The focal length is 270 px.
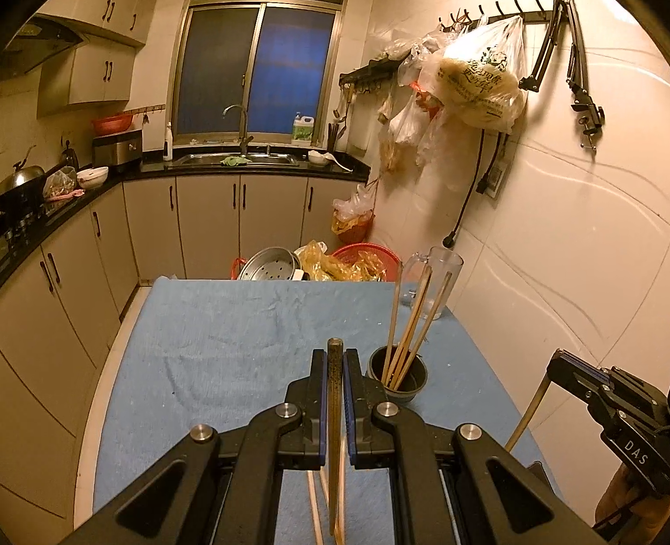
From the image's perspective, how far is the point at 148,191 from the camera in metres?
1.197

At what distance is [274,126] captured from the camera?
5.724ft

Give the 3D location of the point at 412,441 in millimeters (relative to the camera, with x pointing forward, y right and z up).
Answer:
(61, 21, -45)

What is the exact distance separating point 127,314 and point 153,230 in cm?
53.8

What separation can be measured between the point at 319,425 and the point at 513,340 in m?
0.656

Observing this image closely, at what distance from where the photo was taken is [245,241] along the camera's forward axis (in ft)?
5.026

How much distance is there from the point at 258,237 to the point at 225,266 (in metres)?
0.295

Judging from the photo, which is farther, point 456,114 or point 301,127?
point 301,127

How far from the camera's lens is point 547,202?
45.1 centimetres

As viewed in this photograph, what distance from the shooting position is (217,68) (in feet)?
4.562

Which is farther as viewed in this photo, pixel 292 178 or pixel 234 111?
pixel 234 111

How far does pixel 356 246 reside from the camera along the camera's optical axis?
1.084 meters

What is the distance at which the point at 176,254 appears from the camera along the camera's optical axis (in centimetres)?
145.9

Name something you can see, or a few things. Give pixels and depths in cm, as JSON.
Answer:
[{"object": "dark holder", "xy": [402, 380], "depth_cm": 35.3}, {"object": "blue cloth", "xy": [225, 338], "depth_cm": 43.8}]

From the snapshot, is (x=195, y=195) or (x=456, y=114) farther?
(x=195, y=195)

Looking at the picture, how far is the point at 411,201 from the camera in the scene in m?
1.044

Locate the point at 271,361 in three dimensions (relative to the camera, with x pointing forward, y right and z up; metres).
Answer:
(0.420, -0.103, -0.144)

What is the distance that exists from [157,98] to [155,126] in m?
0.211
